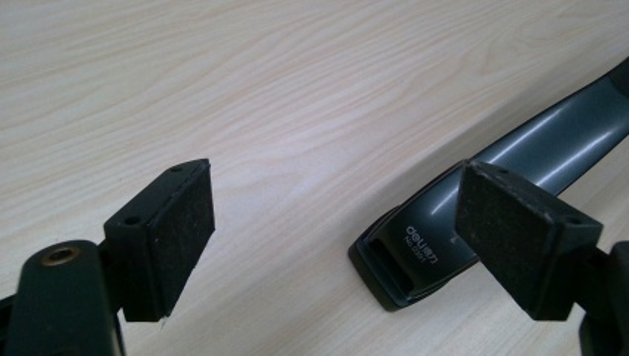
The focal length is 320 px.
what's the real distance the nose at (404, 255) to the glossy handle at (549, 144) Answer: 11.4 centimetres
what's the real distance point (433, 312) to point (527, 291) Answer: 12.6 centimetres
what's the real distance point (244, 297) to point (126, 335) Answer: 6.1 centimetres
what's the real distance point (300, 276) to point (112, 54) Answer: 22.4 centimetres
